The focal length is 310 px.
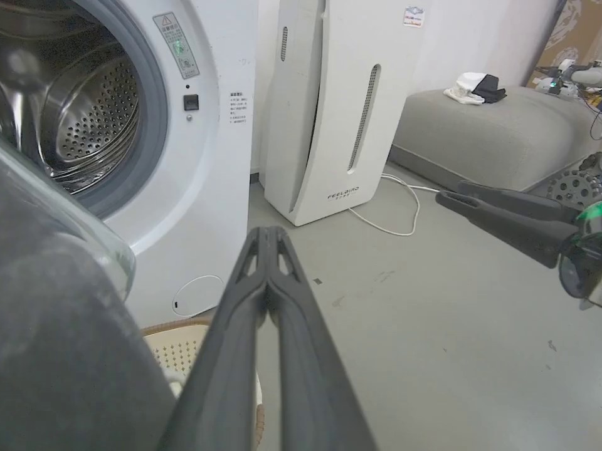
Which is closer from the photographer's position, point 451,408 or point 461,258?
point 451,408

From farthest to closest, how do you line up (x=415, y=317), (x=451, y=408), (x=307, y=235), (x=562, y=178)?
(x=562, y=178), (x=307, y=235), (x=415, y=317), (x=451, y=408)

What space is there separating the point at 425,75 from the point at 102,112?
1.234 metres

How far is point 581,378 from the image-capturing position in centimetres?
71.3

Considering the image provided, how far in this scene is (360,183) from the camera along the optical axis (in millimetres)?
1064

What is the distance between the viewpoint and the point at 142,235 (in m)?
0.486

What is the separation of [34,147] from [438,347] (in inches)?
40.30

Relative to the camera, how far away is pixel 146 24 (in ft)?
1.121

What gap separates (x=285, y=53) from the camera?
800 mm

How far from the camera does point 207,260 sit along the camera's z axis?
59.6cm

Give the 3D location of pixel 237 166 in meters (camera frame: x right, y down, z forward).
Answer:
(-0.111, -0.100, 0.514)

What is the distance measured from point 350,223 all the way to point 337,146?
30.1 cm

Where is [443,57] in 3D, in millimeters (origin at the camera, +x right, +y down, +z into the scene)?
(595, -709, 1308)

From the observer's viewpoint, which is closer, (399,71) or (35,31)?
(35,31)

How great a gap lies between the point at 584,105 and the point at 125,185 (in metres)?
1.666

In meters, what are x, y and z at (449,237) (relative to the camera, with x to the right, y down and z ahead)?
(0.500, 0.039, 1.092)

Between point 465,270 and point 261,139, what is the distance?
0.802 metres

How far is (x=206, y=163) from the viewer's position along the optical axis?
0.481 meters

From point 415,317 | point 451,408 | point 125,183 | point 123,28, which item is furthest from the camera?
point 415,317

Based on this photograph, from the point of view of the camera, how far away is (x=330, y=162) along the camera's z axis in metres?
0.902

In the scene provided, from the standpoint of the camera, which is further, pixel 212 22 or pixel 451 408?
pixel 451 408

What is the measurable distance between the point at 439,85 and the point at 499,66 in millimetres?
496

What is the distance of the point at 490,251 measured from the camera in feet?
3.458
